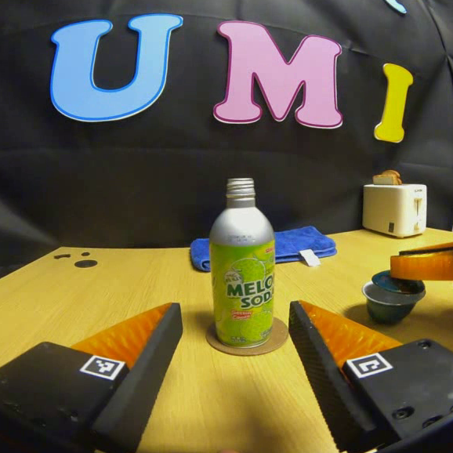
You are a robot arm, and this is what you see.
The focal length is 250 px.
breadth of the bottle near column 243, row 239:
0.057 m
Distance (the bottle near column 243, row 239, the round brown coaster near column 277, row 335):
0.142 m
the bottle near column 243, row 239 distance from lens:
0.204 m
